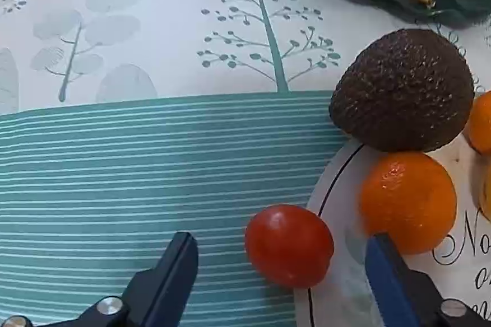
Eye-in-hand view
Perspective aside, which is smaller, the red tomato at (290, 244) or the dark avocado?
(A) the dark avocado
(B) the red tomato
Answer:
B
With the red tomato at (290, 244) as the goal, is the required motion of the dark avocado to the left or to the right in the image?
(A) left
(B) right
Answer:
A
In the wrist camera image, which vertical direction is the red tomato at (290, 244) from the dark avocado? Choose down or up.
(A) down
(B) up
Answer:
A
